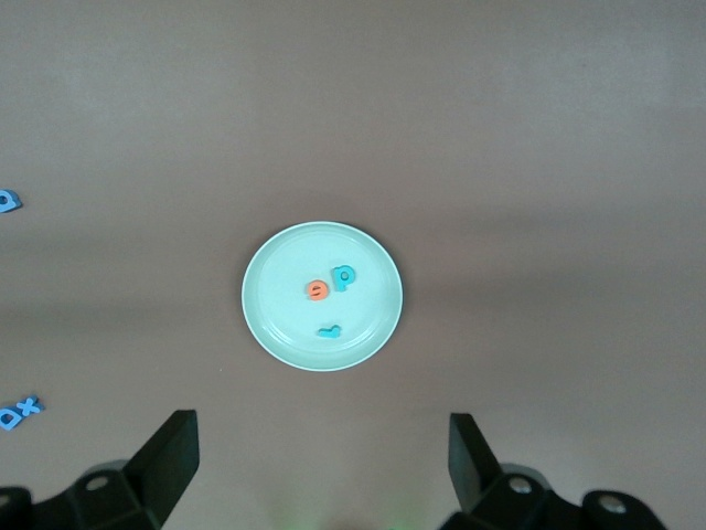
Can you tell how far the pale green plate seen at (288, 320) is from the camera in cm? 55.6 centimeters
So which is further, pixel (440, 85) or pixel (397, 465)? Pixel (397, 465)
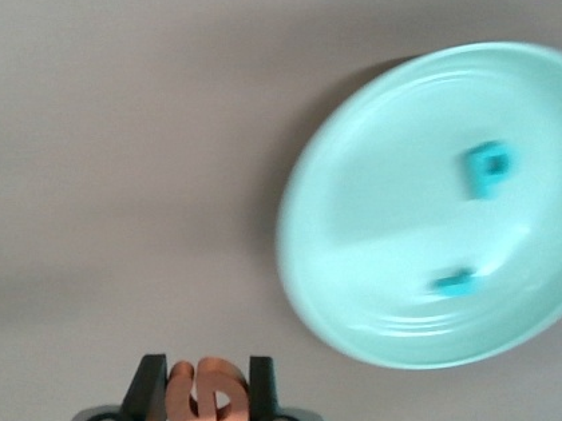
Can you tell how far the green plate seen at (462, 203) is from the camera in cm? 31.1 centimeters
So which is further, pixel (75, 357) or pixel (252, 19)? Pixel (75, 357)
